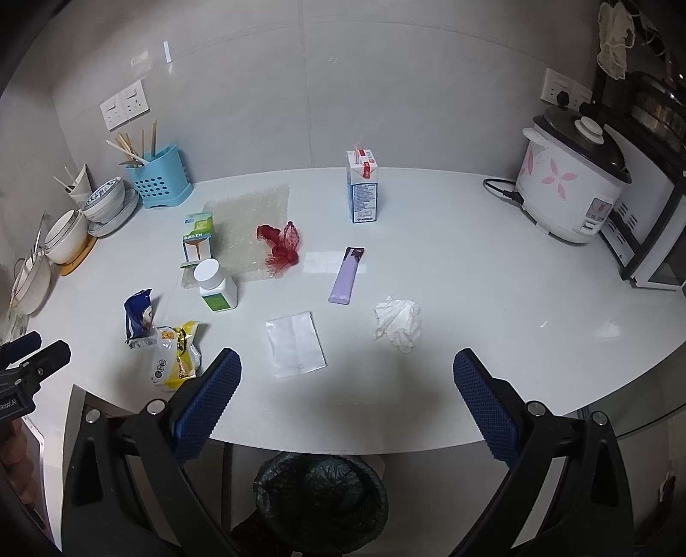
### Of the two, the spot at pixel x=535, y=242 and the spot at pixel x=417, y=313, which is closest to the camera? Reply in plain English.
The spot at pixel x=417, y=313 is closer.

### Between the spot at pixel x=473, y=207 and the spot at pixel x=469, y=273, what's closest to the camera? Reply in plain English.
The spot at pixel x=469, y=273 is closer to the camera.

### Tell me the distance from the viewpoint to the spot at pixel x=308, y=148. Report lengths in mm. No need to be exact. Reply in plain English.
526 millimetres.

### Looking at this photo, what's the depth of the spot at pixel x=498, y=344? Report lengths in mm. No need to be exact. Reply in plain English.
The spot at pixel x=498, y=344 sits about 295 millimetres away.

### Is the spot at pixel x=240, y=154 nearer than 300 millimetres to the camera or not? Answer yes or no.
no

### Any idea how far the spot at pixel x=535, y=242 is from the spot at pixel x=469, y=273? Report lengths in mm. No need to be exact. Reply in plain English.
Roughly 190 millimetres in a straight line.

